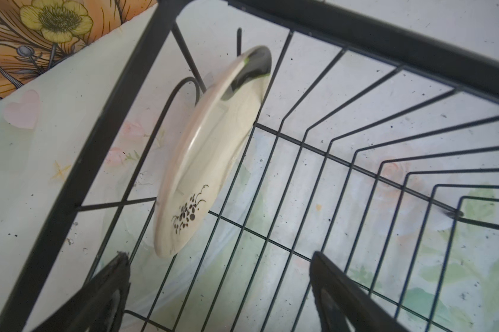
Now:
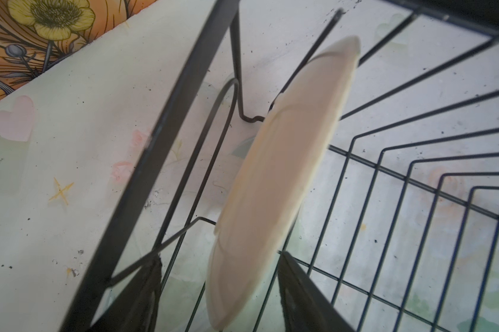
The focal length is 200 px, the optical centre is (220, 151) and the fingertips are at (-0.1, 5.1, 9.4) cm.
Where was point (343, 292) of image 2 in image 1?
[298, 263]
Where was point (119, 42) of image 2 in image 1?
[113, 44]
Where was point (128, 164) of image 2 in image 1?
[118, 150]
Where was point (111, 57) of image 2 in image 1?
[106, 57]
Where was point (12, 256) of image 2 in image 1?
[17, 226]
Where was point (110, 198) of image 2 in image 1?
[102, 179]
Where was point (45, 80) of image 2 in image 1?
[50, 77]
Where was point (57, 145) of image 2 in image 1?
[58, 132]
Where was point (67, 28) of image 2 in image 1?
[69, 32]
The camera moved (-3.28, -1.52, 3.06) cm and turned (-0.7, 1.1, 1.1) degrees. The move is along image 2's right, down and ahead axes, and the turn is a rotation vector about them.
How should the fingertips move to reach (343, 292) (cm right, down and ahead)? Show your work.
In image 1: (298, 263)
Lens distortion: small
With the camera's turn undone = (298, 263) rotated by (0.7, -1.1, -1.1) degrees = (295, 258)
Shift in x = 295 - 343 = -48 px
Pixels from centre = 295 - 220 = 75 px
Depth = (focal length × move right - pixels from centre × move ahead) / shift = (200 × (-3.28) - 75 × 3.06) / (-48) = (-656 - 229.5) / (-48) = -885.5 / (-48) = 18.4 cm
Right of the camera ≈ 11.2 cm
Down from the camera ≈ 12.1 cm
Offset = (right, down, depth) - fingertips = (11.2, 12.1, 18.4) - (-0.1, 5.1, 9.4) = (11.3, 7.0, 9.0) cm
Between the fingers? no
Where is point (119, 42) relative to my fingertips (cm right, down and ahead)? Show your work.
In image 1: (113, 44)
Lens distortion: small
With the camera's turn undone = (113, 44) rotated by (0.7, -1.1, -1.1) degrees = (105, 42)
Shift in x = 105 - 119 = -14 px
Pixels from centre = 105 - 220 = -115 px
Depth = (focal length × move right - pixels from centre × move ahead) / shift = (200 × (-3.28) - (-115) × 3.06) / (-14) = (-656 - (-351.9)) / (-14) = -304.1 / (-14) = 21.7 cm
Right of the camera ≈ -11.0 cm
Down from the camera ≈ -11.1 cm
Offset = (right, down, depth) - fingertips = (-11.0, -11.1, 21.7) - (-0.1, 5.1, 9.4) = (-10.9, -16.2, 12.3) cm
Between the fingers? no
